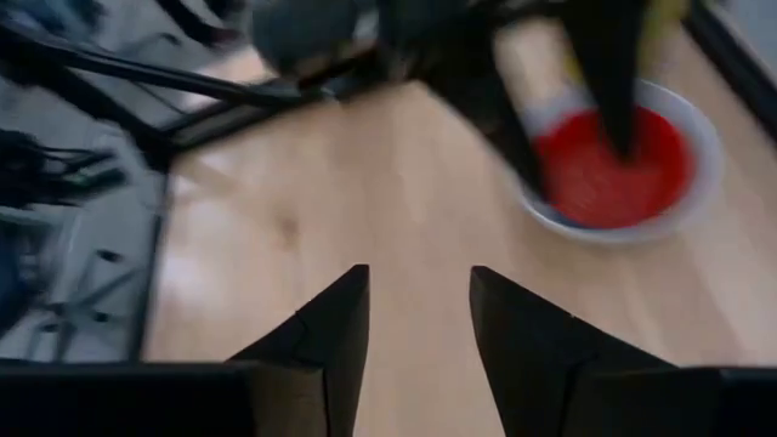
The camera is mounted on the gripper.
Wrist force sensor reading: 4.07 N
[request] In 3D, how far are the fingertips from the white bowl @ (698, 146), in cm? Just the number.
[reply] 33.6
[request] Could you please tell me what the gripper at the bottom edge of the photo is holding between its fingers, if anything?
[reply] Nothing
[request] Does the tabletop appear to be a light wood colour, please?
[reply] Yes, it does
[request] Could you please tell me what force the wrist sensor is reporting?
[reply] The wrist force sensor is reporting 4.07 N.
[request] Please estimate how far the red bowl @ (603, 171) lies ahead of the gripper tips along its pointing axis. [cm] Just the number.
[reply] 26.3
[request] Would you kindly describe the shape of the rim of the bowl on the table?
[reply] The rim of the bowl is round.
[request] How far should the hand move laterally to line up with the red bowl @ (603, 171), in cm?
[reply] 19.1 to the right
